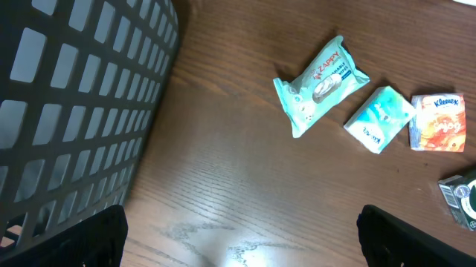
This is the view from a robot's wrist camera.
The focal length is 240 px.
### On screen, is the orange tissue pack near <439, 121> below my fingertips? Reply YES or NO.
NO.

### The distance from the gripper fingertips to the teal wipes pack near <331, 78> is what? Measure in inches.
9.9 inches.

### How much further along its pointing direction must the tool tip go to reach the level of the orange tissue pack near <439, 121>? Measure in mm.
202 millimeters.

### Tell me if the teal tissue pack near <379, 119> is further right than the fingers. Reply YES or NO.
YES.

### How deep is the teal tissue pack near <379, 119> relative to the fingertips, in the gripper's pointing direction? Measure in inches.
8.2 inches.

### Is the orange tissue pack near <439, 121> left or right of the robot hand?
Right.

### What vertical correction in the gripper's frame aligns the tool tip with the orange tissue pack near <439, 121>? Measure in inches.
Down: 1.7 inches.

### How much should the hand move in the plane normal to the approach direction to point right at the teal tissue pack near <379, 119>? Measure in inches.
Right: 6.9 inches, down: 1.7 inches.

